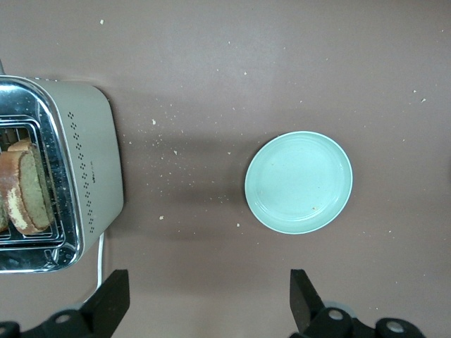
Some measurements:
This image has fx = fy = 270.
Operator: Would the toaster be cut away before the middle if you cropped the photo bit by bit from its left side?
Robot: yes
Operator: In a left-right flipped copy of this image, is the toaster to the right or left of the gripper?
Robot: right
Operator: The mint-green plate near [298, 184] would linger in the frame longest under a pan in which direction, left or right?
Robot: right
